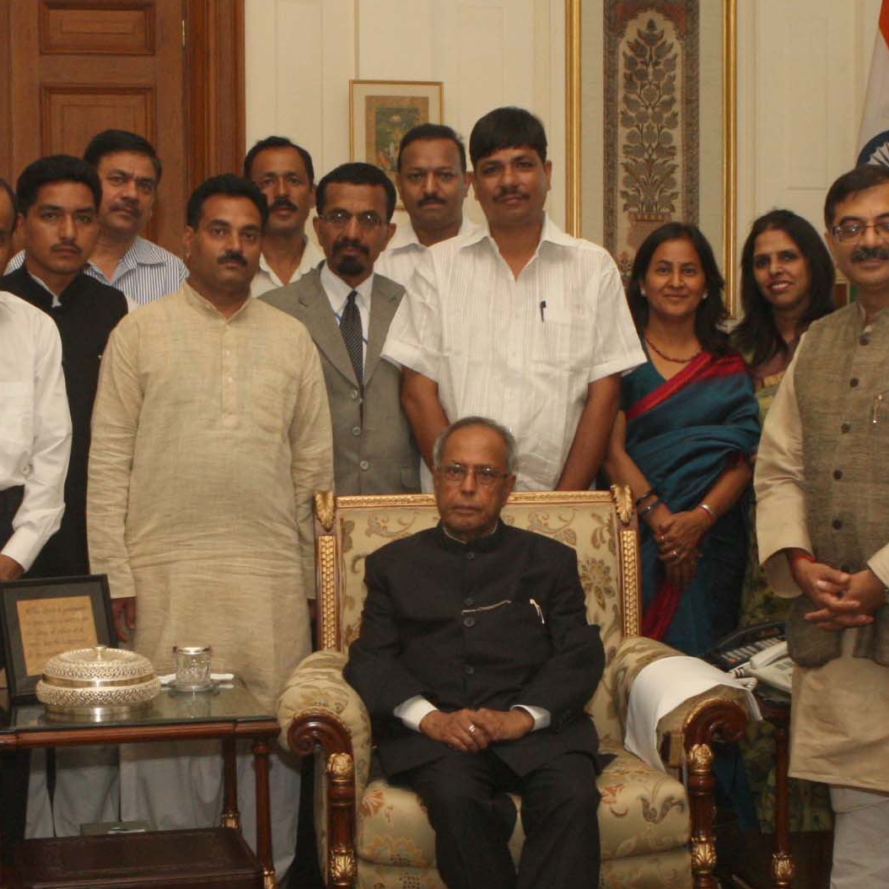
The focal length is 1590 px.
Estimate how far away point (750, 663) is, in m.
3.621
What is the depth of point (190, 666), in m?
3.344
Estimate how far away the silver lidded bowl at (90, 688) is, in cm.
313.1
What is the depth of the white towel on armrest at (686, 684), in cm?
339.1
